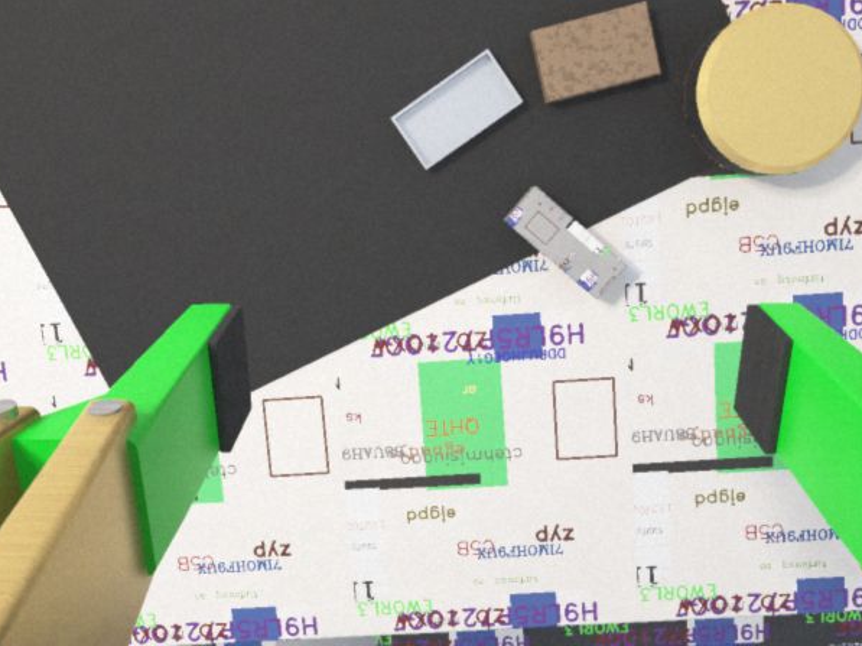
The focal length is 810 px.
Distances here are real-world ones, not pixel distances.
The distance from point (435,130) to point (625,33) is 0.11 metres.
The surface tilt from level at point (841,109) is 0 deg.
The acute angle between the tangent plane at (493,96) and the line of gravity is 90 deg.
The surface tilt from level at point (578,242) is 0 deg.
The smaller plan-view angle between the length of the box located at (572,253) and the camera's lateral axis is 40 deg.
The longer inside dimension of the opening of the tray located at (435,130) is 0.06 metres.
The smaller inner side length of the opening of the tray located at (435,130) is 0.03 metres.
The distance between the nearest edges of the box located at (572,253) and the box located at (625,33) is 0.04 metres.
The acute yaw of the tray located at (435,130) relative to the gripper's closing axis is 34 deg.
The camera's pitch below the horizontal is 80 deg.
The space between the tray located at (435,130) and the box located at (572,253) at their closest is 0.04 metres.
